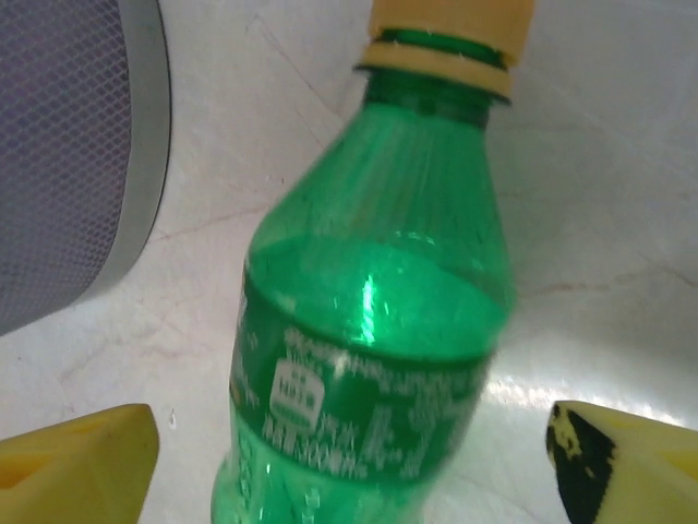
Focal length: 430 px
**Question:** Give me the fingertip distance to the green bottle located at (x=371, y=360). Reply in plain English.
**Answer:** Straight-line range from the fingertips to the green bottle located at (x=371, y=360): 1.0 in.

